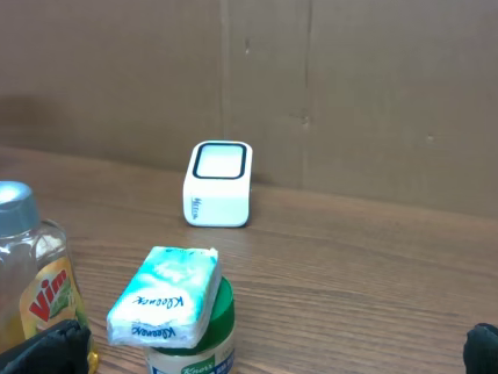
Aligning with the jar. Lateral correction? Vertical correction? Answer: 6.3 cm left; 13.5 cm down
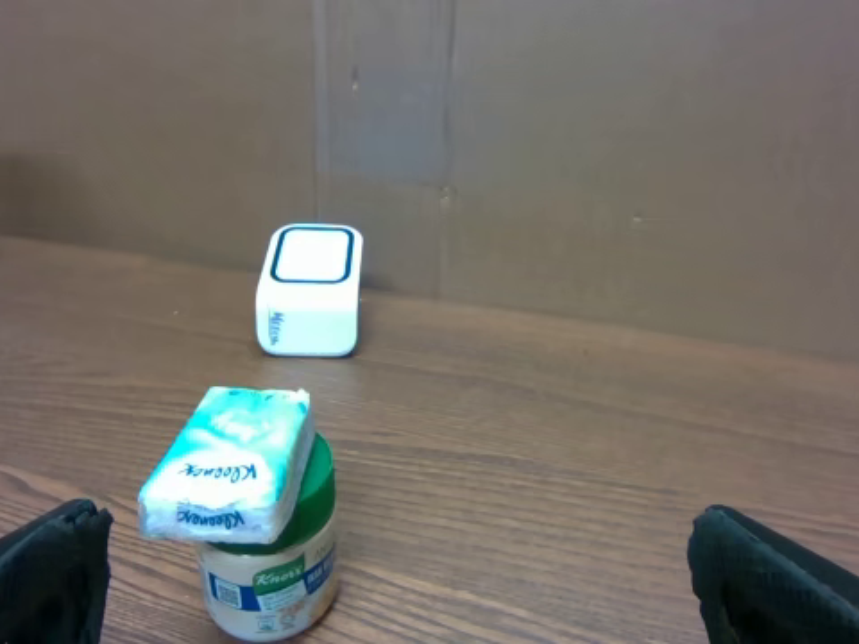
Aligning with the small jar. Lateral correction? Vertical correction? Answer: 6.3 cm left; 13.6 cm down
